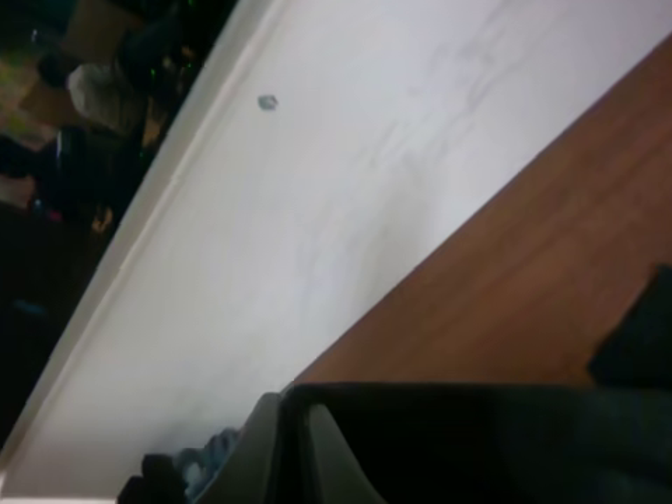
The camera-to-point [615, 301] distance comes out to 472 millimetres.
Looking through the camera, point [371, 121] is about 497 millimetres away.
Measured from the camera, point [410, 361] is 637 millimetres away.
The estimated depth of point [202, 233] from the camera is 543 millimetres.
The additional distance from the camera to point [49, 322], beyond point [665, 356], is 747 millimetres.
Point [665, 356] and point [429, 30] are 364 millimetres apart.
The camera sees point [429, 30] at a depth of 444 millimetres.
